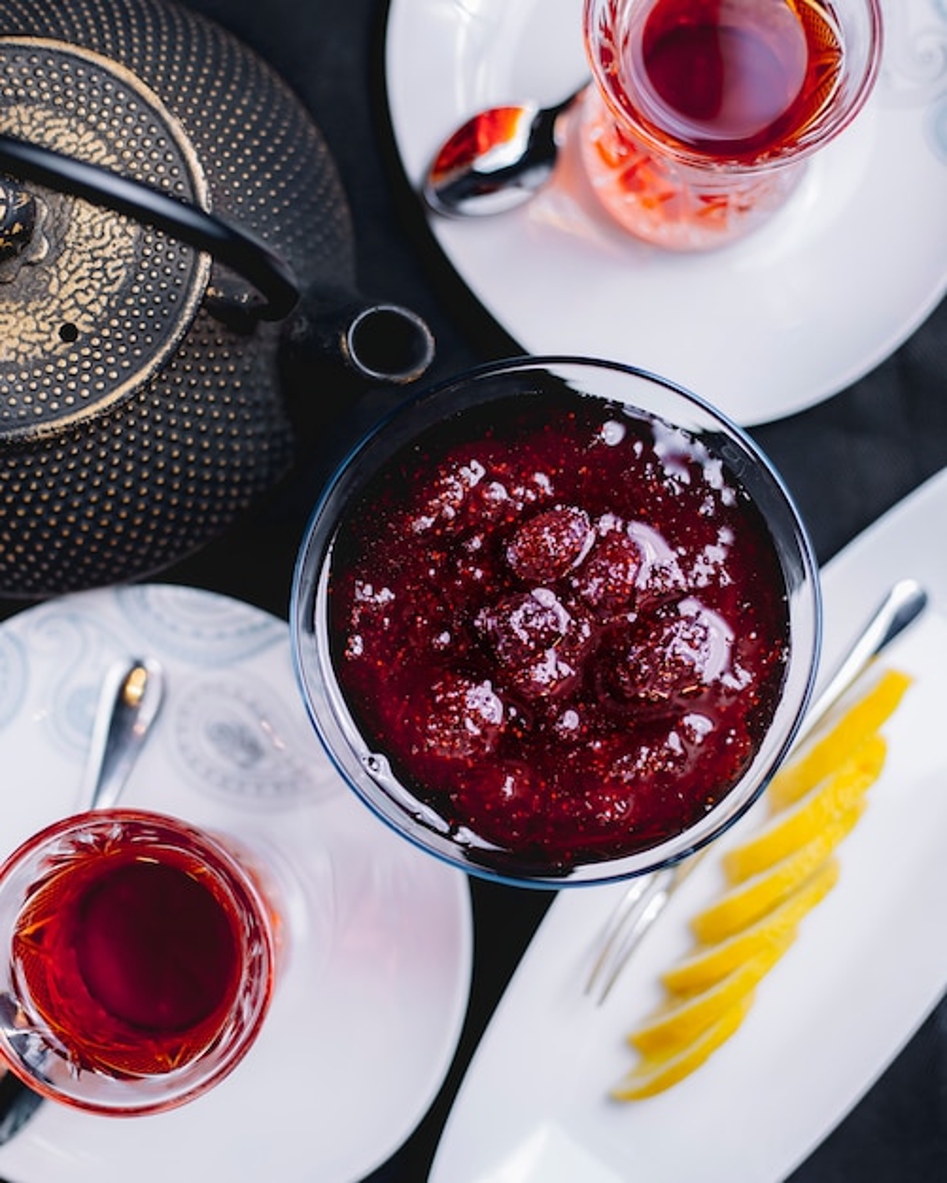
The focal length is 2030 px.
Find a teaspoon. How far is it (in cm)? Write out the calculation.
Pixel: (496, 159)
Edges: (430, 205), (585, 87)
Apparent size = √((585 − 430)² + (205 − 87)²) = 195 px
Real size ≈ 4.9 cm
Depth = focal length × real size ÷ apparent size = 2030 × 4.9 ÷ 195 = 51.0 cm
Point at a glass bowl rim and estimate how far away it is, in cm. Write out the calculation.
Pixel: (396, 807)
Edges: (331, 475), (758, 796)
Apparent size = √((758 − 331)² + (796 − 475)²) = 534 px
Real size ≈ 12.5 cm
Depth = focal length × real size ÷ apparent size = 2030 × 12.5 ÷ 534 = 47.5 cm
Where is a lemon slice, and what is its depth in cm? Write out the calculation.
Pixel: (751, 938)
Edges: (671, 993), (838, 875)
Apparent size = √((838 − 671)² + (993 − 875)²) = 204 px
Real size ≈ 5.4 cm
Depth = focal length × real size ÷ apparent size = 2030 × 5.4 ÷ 204 = 53.7 cm
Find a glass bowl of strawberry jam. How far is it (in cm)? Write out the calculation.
Pixel: (556, 622)
Edges: (375, 429), (738, 815)
Apparent size = √((738 − 375)² + (815 − 429)²) = 530 px
Real size ≈ 12.1 cm
Depth = focal length × real size ÷ apparent size = 2030 × 12.1 ÷ 530 = 46.3 cm
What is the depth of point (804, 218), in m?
0.526
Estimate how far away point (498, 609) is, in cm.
45.5
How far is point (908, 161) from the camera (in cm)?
52.5
